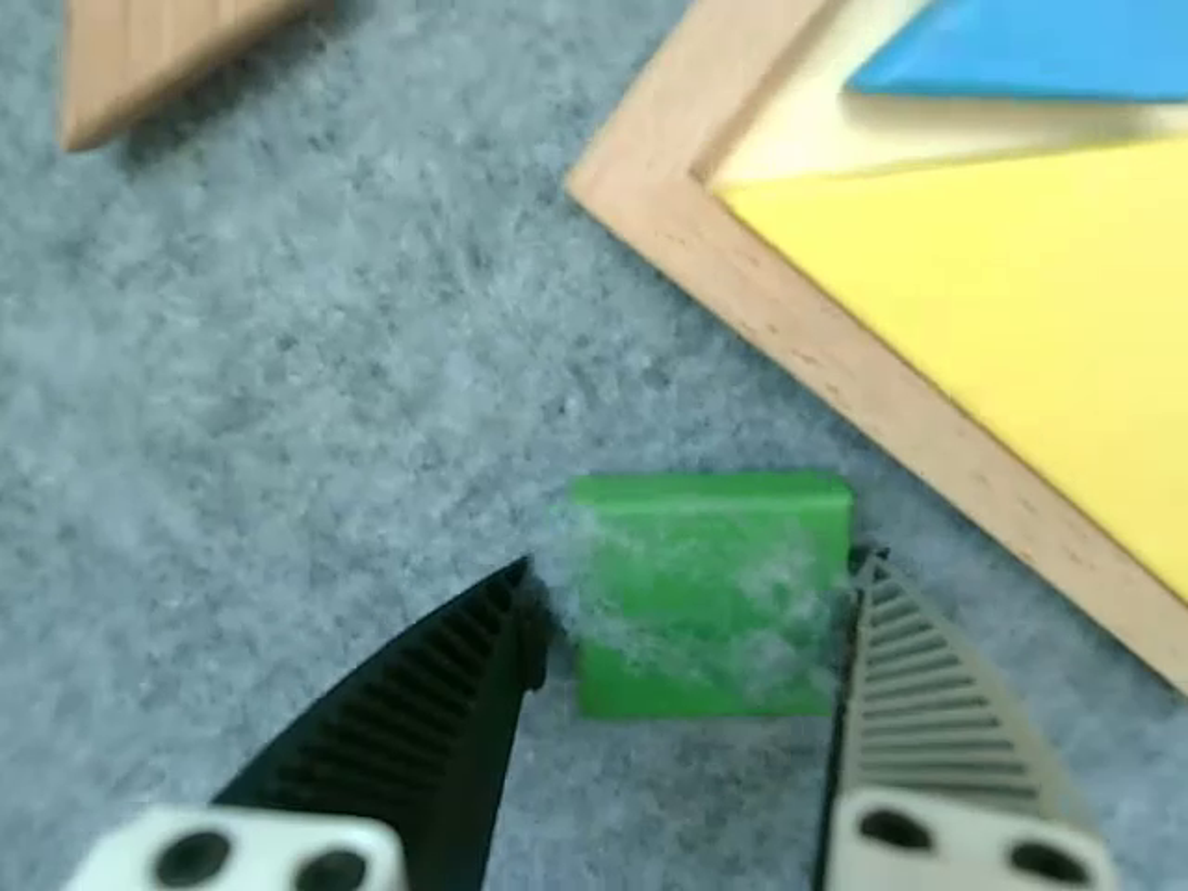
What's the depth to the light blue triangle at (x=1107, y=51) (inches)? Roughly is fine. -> about 3 inches
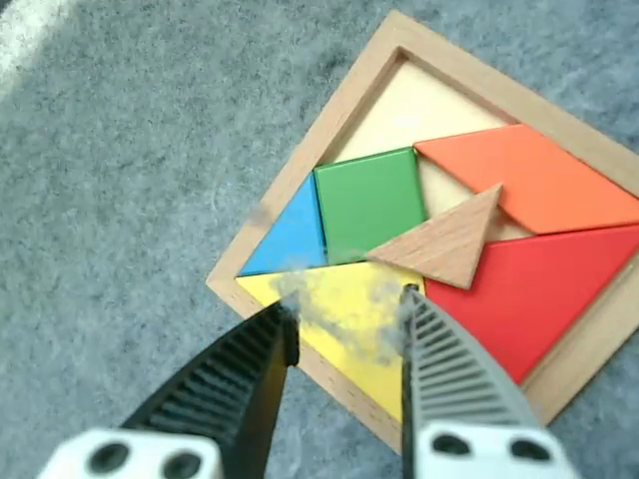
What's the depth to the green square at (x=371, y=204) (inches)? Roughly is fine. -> about 6 inches
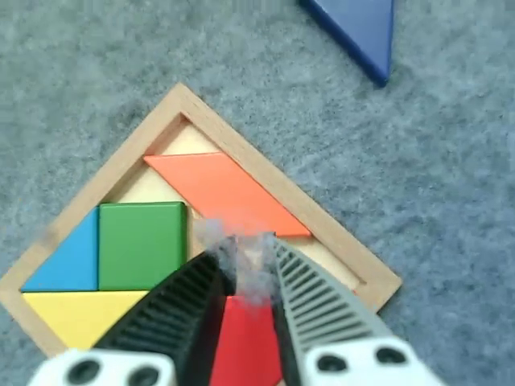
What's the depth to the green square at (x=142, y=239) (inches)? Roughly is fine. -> about 6 inches
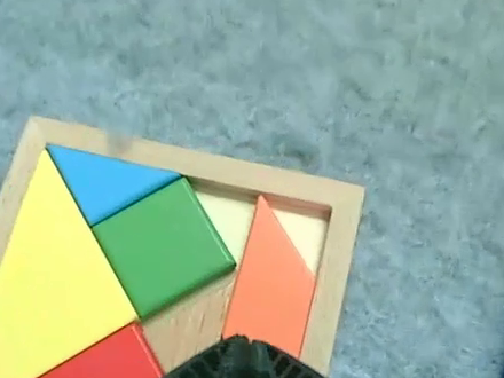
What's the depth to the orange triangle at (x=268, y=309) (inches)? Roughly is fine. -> about 6 inches
